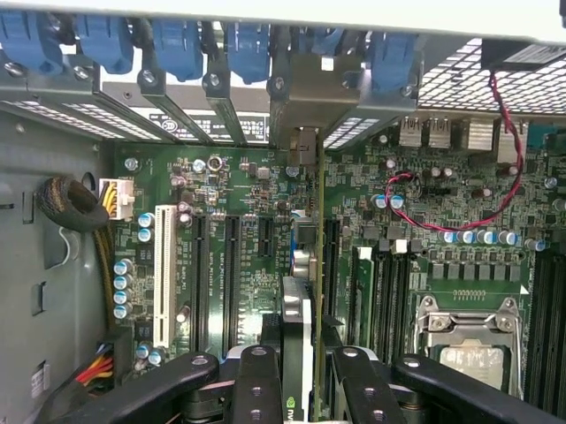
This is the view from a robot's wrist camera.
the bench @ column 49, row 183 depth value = not found
green motherboard (x, y) = column 239, row 177
depth of pixel column 440, row 110 = 18.5cm
